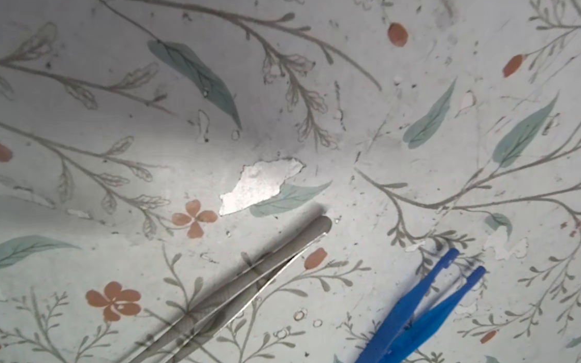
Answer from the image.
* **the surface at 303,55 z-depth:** 11.3 cm
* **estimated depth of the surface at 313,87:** 11.8 cm
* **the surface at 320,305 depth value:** 16.1 cm
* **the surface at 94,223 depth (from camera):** 11.6 cm
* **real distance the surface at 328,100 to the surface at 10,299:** 13.1 cm
